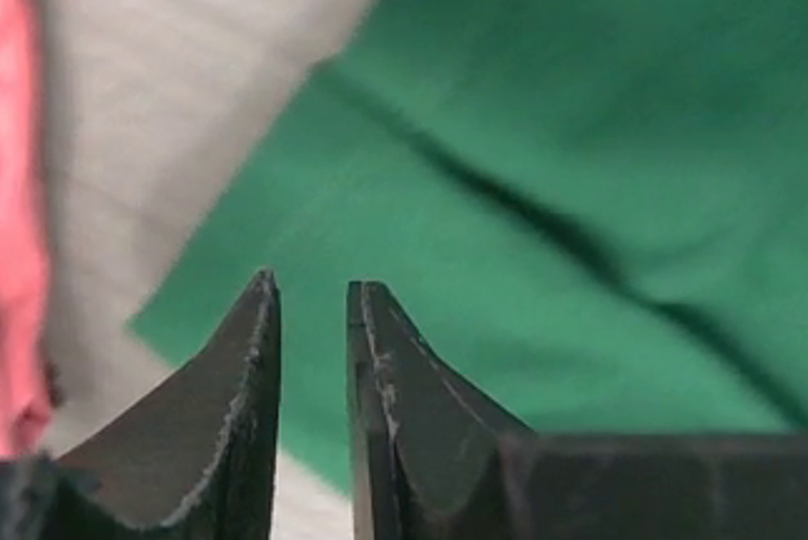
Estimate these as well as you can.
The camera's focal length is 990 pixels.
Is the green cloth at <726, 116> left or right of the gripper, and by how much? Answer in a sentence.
The TCP must translate sideways to align with the green cloth at <726, 116>, by 7.6 centimeters to the right.
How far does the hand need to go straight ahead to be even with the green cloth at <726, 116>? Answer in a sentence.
Depth-wise, along the approach, the green cloth at <726, 116> lies in front of the fingers by 4.5 centimeters.
